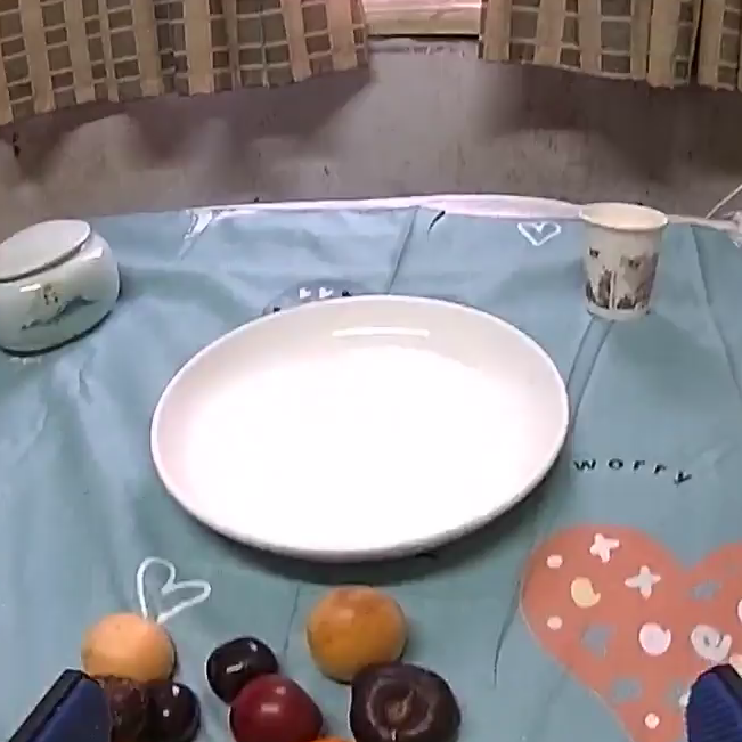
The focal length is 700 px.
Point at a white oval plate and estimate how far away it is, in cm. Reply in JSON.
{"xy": [355, 427], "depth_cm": 44.5}
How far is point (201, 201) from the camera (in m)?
1.21
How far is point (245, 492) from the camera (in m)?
0.40
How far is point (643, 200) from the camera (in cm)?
111.3
